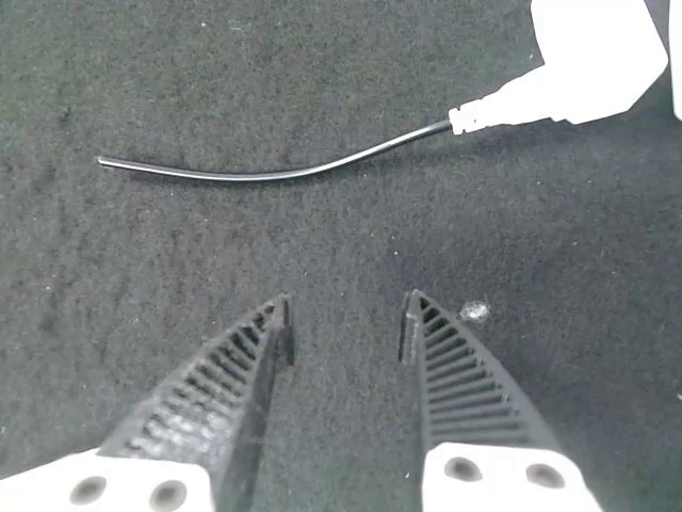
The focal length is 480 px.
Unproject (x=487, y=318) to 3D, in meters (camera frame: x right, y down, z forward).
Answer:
(0.049, 0.022, 0.155)

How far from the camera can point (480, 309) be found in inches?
6.15

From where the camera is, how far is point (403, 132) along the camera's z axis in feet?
0.558

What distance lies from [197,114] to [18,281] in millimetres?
94

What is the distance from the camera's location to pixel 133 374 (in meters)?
0.173

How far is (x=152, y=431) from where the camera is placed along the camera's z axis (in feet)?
0.280

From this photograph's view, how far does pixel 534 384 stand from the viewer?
0.493 ft

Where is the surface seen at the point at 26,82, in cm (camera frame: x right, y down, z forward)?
(-12.9, -6.9, 20.2)

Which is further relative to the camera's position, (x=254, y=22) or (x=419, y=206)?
(x=254, y=22)

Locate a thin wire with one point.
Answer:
[278,174]

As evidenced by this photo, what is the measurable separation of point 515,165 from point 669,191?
0.154 ft

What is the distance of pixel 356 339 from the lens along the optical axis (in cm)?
16.1

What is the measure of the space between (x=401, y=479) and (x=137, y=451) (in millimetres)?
97

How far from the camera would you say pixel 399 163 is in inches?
6.62

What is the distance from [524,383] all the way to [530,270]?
35 mm

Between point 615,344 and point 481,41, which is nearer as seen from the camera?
point 615,344

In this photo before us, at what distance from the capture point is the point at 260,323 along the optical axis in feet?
0.386

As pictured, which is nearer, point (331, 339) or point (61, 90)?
point (331, 339)
